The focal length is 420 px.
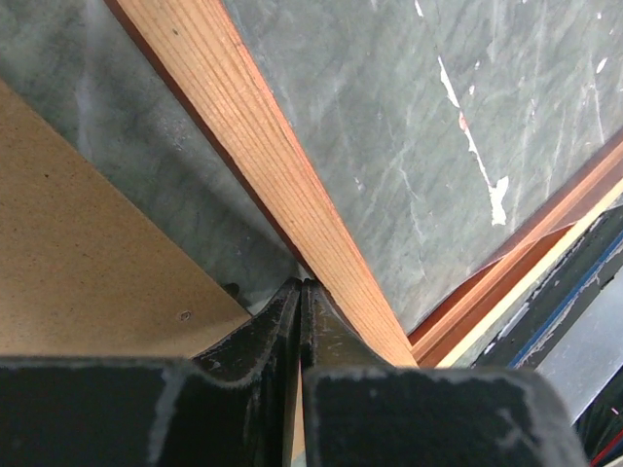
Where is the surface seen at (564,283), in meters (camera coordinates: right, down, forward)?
(0.195, 0.039, 0.318)

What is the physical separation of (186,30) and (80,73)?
0.02 metres

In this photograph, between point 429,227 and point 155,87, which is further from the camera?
point 429,227

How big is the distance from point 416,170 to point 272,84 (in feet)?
0.24

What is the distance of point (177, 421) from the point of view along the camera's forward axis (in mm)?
32

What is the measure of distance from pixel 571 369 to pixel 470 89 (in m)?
0.44

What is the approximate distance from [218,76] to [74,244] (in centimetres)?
5.2

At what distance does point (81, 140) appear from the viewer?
0.312 feet

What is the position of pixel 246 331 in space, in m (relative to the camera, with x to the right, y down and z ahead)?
(-0.014, 0.022, 0.094)

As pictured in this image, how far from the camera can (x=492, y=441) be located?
0.03 meters

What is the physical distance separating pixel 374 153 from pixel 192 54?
0.07 meters

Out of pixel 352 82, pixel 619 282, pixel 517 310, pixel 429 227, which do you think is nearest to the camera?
pixel 352 82

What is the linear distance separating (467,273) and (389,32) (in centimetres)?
14.4

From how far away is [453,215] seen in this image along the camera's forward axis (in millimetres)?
192

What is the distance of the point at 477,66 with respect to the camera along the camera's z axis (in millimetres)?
155

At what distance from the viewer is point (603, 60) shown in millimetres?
202

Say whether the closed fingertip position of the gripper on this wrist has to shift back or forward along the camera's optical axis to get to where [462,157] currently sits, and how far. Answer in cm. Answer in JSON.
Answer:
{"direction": "forward", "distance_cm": 2.6}

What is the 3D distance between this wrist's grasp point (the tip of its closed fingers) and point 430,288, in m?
0.09

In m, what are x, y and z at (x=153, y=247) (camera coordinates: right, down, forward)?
(-0.042, 0.004, 0.112)

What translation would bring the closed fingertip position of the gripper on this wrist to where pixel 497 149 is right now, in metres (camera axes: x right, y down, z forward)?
(0.087, -0.056, 0.038)

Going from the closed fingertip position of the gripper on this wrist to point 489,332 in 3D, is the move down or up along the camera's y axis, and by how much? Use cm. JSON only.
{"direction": "down", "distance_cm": 5.0}

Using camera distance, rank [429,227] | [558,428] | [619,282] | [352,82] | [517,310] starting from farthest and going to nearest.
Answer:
[619,282], [517,310], [429,227], [352,82], [558,428]

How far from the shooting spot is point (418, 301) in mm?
211

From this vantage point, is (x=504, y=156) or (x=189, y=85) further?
(x=504, y=156)

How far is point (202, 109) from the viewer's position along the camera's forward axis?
0.10 metres

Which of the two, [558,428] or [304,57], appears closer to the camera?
[558,428]

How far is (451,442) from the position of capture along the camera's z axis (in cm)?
3.0
